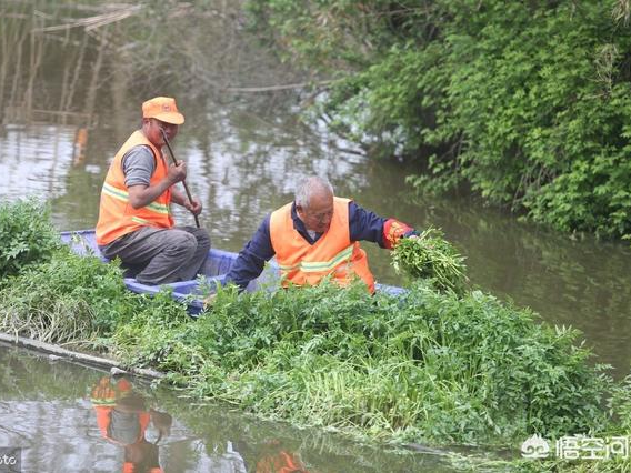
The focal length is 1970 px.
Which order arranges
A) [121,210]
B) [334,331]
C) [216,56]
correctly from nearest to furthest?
[334,331], [121,210], [216,56]

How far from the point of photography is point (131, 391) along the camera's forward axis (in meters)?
13.8

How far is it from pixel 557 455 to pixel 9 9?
4180 cm

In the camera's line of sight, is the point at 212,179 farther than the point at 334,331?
Yes

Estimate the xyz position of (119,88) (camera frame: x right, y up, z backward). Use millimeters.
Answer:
(-4049, 3063, -40625)

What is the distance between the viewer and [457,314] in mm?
13230

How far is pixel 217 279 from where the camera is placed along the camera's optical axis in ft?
50.0

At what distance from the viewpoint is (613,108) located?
2344 centimetres

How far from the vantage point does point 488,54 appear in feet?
85.5

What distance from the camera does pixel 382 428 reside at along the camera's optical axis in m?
12.5

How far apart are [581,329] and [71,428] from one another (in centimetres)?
696

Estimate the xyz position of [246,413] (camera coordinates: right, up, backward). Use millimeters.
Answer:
(-460, -1174, -13038)

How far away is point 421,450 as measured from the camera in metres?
12.1

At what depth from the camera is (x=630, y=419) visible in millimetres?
12154

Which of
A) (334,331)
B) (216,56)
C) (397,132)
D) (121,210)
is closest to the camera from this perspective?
(334,331)

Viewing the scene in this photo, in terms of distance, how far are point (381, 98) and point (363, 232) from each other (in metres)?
14.1

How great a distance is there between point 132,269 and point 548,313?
168 inches

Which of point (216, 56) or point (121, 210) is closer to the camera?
point (121, 210)

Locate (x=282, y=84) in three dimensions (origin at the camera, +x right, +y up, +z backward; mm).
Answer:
(-629, 2911, -37773)

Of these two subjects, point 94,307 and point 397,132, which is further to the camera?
point 397,132

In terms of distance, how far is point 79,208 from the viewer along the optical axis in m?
23.9

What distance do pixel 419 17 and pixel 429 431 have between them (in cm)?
1768

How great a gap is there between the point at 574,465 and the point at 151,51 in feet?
95.6
